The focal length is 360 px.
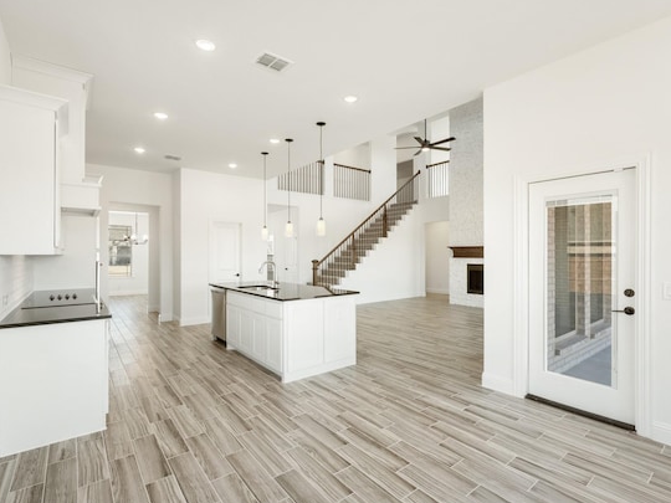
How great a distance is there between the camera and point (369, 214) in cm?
1116

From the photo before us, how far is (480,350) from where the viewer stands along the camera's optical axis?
500cm

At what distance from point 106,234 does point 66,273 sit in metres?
1.70

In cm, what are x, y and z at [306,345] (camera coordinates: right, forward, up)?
(-33, 405, -106)

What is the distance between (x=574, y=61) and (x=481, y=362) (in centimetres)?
335

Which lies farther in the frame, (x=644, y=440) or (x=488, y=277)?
(x=488, y=277)

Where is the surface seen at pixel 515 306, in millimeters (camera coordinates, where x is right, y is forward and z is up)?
(1708, 3427, -520)

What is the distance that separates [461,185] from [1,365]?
8669 mm

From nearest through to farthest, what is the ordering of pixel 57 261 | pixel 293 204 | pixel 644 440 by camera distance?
pixel 644 440 → pixel 57 261 → pixel 293 204

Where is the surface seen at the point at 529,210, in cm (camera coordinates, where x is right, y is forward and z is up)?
(183, 337, 39)

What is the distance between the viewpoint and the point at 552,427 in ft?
9.26

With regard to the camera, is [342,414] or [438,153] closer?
[342,414]

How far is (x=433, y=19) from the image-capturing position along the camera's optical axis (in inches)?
102

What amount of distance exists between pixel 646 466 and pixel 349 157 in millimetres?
10568

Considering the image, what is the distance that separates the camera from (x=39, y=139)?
2.58 metres

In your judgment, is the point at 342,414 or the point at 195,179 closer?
the point at 342,414

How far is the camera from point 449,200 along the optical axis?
980cm

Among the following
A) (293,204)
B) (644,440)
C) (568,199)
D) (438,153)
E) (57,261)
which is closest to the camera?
(644,440)

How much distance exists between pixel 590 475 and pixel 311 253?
8.25 metres

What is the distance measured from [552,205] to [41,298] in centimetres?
546

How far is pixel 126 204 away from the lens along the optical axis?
7616mm

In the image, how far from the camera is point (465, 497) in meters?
2.05

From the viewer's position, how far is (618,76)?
2.78 meters
